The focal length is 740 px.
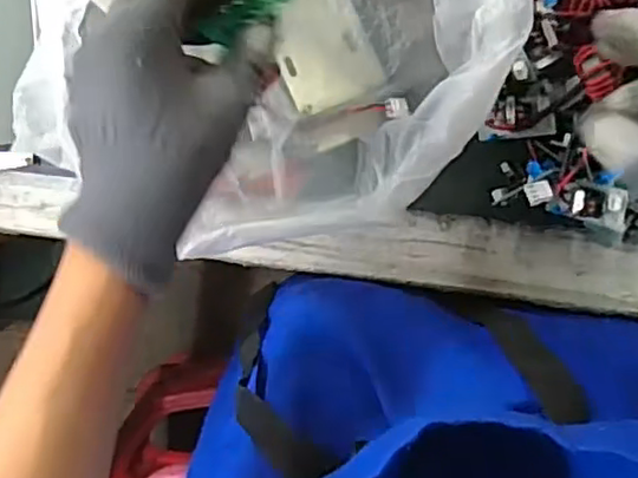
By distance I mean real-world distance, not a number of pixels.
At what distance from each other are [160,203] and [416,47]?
10.02 inches

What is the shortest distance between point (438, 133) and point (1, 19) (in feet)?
1.185

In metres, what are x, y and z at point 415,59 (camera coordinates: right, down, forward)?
(0.064, -0.121, 0.489)

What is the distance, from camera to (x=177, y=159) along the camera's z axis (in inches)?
11.65

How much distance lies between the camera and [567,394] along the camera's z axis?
1.287ft

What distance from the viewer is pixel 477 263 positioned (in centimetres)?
53.8

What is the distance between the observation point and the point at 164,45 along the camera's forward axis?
302mm

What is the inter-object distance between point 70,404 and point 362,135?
28.6 cm

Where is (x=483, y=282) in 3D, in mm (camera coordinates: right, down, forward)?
(115, 28, 539)

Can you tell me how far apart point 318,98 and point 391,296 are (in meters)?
0.139

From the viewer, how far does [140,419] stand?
3.663ft

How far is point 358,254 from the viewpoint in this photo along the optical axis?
551 mm

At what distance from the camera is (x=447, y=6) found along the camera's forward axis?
42.2cm

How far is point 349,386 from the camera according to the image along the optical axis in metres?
0.427

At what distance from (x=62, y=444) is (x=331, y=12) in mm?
315

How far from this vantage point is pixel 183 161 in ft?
0.977

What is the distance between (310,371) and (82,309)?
16.8 centimetres

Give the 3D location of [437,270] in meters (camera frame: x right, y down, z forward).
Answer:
(0.083, 0.020, 0.541)
